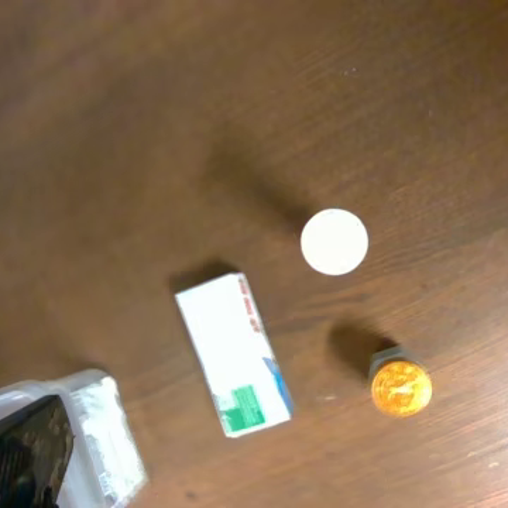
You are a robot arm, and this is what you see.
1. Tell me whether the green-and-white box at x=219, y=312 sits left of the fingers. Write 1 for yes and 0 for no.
1
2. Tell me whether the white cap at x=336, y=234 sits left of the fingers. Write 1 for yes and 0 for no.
0
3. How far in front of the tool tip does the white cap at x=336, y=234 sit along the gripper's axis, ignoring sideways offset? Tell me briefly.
Close to 6 inches.
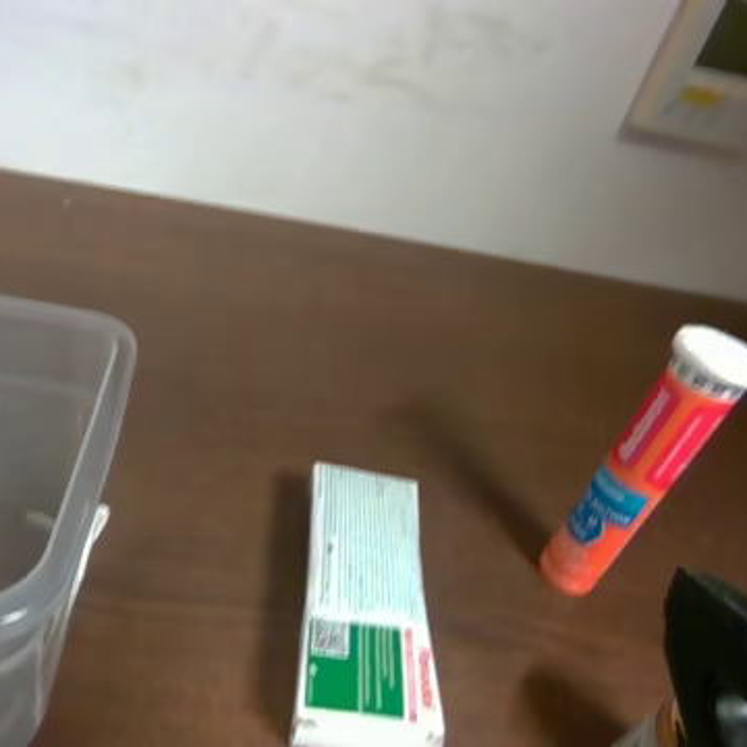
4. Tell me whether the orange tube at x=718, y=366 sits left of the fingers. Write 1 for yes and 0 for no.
0
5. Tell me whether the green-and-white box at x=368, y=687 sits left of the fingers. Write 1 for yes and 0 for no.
0
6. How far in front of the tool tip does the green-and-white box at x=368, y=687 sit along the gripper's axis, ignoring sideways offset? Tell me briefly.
Close to 4 inches.
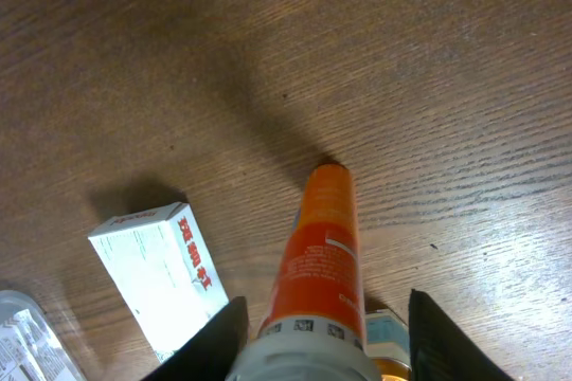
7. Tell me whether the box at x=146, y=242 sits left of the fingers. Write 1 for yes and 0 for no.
1
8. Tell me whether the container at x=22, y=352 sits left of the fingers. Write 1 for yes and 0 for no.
1
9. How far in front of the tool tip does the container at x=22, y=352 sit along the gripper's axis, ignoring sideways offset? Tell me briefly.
Close to 3 inches.
